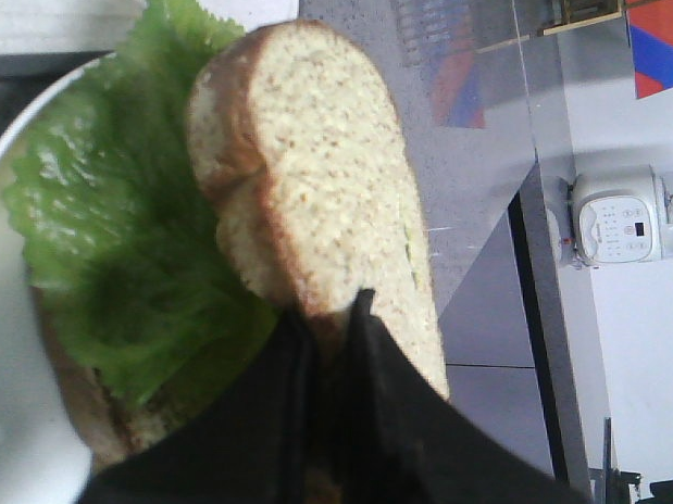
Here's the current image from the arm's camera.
- How far apart, point to point, are pixel (x=325, y=358) and pixel (x=26, y=186)? Measure in m. Just the number.
= 0.077
- How far apart, point to point, are pixel (x=106, y=179) and pixel (x=154, y=297)? Measure in m. Just the number.
= 0.032
- How far apart, point to point, are pixel (x=284, y=368) and pixel (x=23, y=335)? Measure in m. Just the number.
= 0.079
- How far does the camera sit from pixel (x=360, y=110)? Measure in m. Just the number.
= 0.142
- Please report the distance between the lens and pixel (x=284, y=368). Measure in m. Just the number.
= 0.092
